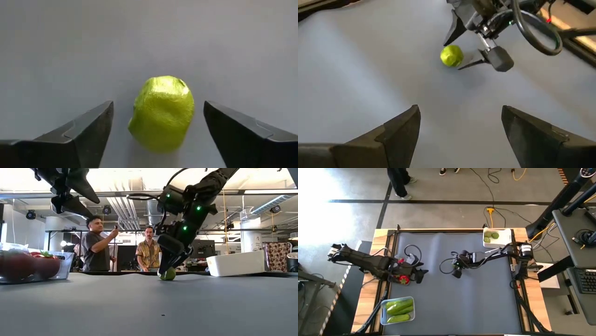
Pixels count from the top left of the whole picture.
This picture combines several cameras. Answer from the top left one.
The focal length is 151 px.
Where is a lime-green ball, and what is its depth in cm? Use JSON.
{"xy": [162, 114], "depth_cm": 9.7}
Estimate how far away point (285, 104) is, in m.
0.15
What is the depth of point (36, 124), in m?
0.13
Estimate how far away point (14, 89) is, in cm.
13.1
